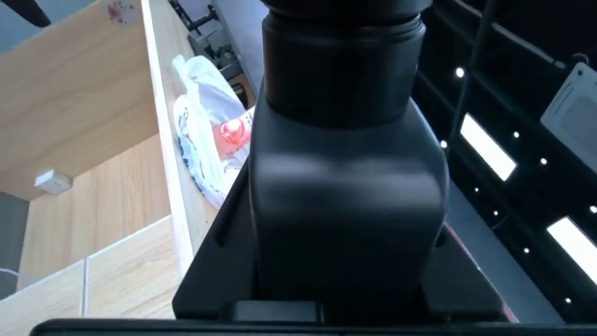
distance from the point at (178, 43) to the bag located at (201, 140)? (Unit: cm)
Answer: 42.9 cm
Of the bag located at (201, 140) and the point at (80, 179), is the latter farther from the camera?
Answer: yes
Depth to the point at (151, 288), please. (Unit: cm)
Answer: 30.4 cm
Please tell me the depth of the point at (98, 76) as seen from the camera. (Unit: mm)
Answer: 901 mm
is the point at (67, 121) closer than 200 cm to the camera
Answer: yes
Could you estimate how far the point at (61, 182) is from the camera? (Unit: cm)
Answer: 109.6 cm
